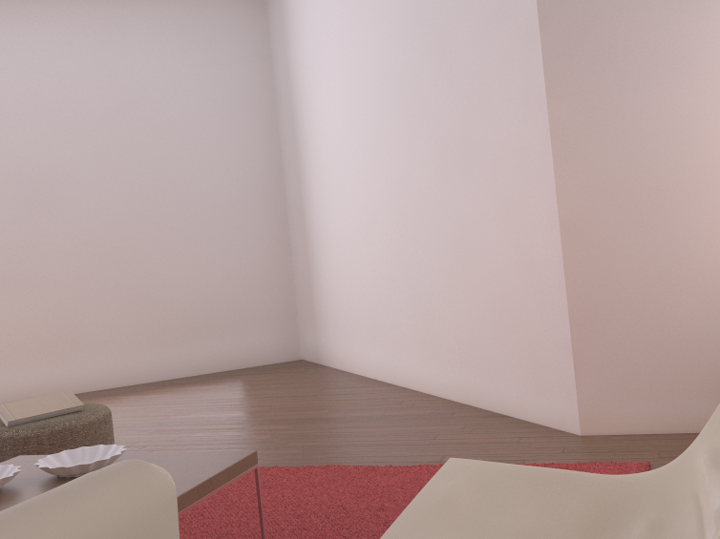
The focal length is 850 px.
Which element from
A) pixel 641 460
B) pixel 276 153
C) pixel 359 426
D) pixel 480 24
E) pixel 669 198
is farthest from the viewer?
pixel 276 153

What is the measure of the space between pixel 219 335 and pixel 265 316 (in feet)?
1.39

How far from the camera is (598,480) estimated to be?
2024mm

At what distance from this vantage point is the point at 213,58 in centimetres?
711

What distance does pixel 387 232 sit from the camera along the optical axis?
5.45m

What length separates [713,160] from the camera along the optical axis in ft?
11.5

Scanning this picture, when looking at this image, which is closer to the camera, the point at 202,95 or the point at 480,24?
the point at 480,24

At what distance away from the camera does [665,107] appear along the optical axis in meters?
3.55

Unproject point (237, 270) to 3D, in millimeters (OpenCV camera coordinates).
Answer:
(-1031, 6, 7176)

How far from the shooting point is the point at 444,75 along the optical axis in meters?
4.54

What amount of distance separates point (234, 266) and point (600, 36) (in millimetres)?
4241

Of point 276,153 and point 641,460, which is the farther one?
point 276,153

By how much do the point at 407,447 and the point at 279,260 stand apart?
11.9 ft

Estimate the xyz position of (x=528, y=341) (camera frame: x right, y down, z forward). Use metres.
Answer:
(0.81, 0.34, 4.07)

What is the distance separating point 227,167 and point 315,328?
1552mm

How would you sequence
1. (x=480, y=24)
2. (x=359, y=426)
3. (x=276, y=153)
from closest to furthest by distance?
(x=480, y=24) → (x=359, y=426) → (x=276, y=153)

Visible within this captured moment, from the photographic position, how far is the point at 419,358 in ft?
17.1

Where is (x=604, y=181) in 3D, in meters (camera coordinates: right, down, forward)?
(1.07, -0.38, 3.65)

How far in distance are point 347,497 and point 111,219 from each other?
4325 millimetres

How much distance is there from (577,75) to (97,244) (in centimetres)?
442

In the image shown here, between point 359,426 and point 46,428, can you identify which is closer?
point 46,428

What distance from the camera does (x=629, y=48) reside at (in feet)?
11.7

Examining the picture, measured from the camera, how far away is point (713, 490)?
1683mm
